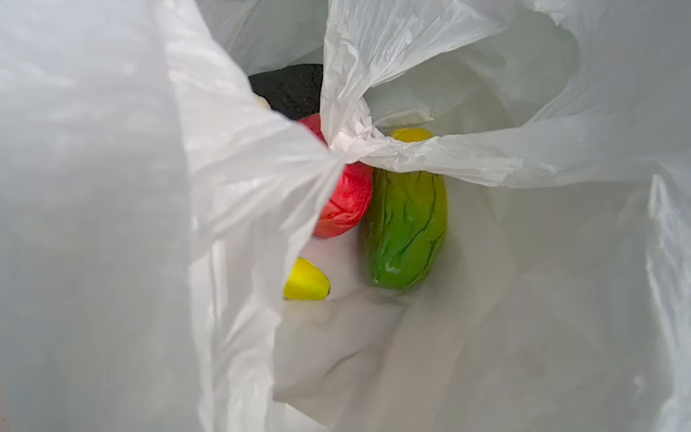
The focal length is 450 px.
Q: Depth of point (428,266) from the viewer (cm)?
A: The depth is 29.1 centimetres.
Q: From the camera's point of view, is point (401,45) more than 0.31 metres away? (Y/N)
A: N
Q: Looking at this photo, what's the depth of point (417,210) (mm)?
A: Close to 285 millimetres.
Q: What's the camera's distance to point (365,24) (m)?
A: It's roughly 0.220 metres from the lens.
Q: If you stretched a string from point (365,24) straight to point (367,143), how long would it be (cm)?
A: Best guess: 5.2 centimetres.
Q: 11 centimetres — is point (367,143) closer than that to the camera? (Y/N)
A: N
